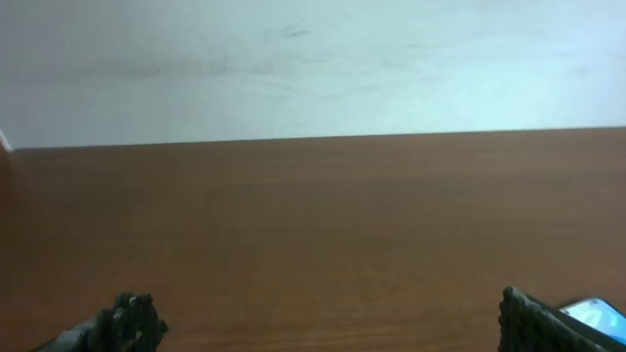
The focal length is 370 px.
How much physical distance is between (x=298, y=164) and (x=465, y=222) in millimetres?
253

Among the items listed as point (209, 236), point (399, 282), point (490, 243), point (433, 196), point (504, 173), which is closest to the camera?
point (399, 282)

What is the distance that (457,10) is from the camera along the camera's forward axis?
52.2 centimetres

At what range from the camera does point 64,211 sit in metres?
0.474

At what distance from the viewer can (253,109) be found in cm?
61.1

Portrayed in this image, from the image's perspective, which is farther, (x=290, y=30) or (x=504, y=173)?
(x=290, y=30)

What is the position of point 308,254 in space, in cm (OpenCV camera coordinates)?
(-0.4, 8.1, 37.4)

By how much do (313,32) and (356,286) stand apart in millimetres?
384

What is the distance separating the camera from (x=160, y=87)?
1.965 ft

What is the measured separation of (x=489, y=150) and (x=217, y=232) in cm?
41.9

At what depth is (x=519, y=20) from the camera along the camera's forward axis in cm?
52.3

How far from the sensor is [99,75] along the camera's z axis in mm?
594

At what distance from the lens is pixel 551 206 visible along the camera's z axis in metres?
0.414

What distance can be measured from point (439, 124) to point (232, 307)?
1.487 ft

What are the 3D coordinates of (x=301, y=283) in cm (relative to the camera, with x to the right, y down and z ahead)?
(-1.0, 10.1, 33.8)

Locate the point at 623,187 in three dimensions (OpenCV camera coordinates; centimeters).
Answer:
(39.5, 1.4, 43.9)

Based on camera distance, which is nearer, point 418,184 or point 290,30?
point 418,184

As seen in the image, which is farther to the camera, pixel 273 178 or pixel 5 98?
pixel 5 98

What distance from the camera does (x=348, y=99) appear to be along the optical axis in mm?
596

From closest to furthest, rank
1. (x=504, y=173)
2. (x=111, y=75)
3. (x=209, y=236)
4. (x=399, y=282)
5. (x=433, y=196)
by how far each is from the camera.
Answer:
(x=399, y=282), (x=209, y=236), (x=433, y=196), (x=504, y=173), (x=111, y=75)

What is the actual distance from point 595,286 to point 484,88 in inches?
14.20

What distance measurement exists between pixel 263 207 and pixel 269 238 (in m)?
0.064

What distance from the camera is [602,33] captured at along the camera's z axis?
524mm
